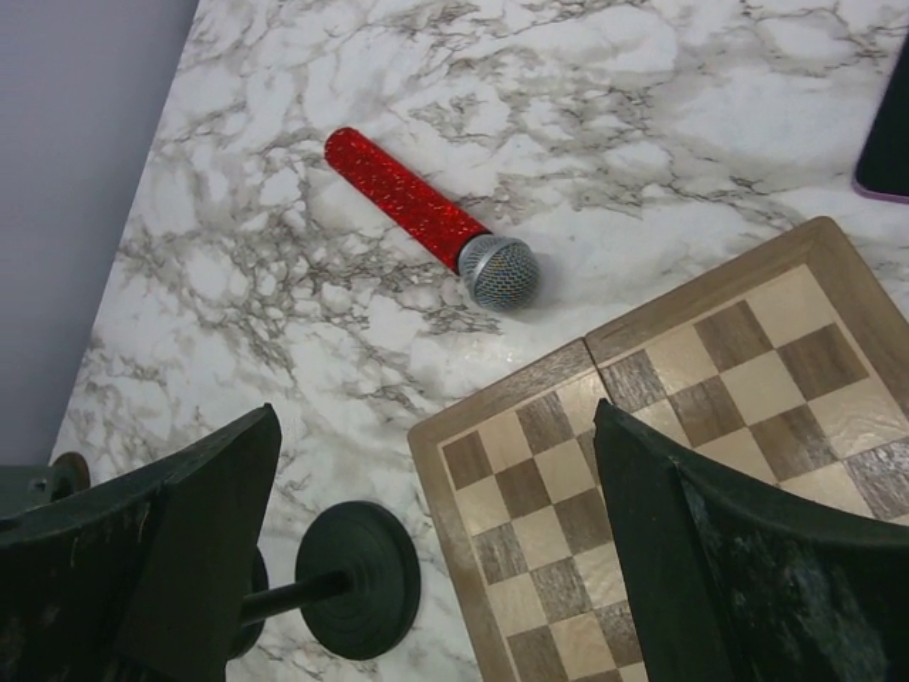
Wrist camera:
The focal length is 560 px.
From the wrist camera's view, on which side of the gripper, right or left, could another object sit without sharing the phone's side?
Left
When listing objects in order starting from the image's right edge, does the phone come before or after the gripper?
Before
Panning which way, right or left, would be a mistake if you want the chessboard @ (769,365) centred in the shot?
Left
